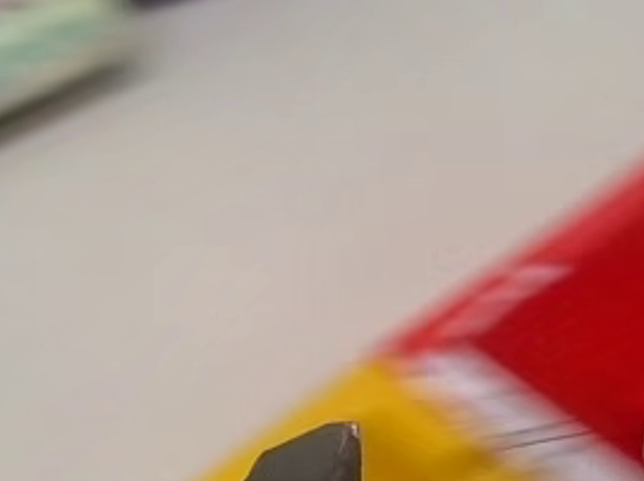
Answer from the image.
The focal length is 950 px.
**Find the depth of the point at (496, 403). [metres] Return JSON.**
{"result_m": 0.176}

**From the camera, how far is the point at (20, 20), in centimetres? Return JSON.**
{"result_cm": 44.0}

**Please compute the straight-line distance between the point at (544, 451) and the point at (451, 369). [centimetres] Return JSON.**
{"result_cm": 2.7}

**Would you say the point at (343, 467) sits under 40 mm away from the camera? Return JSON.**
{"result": false}

